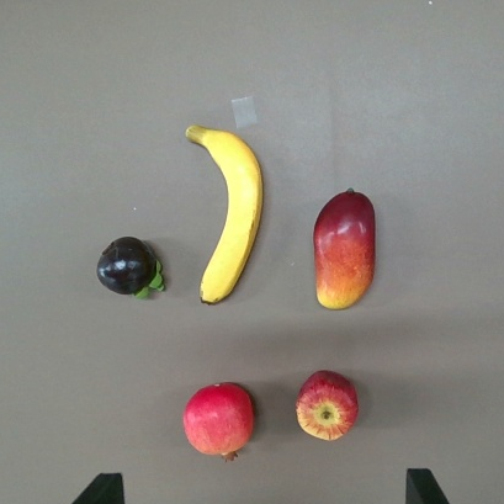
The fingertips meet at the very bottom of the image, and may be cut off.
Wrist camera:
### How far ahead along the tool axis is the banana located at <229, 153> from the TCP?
13.5 in

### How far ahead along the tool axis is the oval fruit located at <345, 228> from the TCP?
12.3 in

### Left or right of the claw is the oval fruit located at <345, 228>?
right

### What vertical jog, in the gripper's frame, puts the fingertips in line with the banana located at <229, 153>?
7.3 in up

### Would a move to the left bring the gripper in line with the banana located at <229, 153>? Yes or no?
yes

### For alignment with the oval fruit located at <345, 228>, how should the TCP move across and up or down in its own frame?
2.2 in right and 4.2 in up

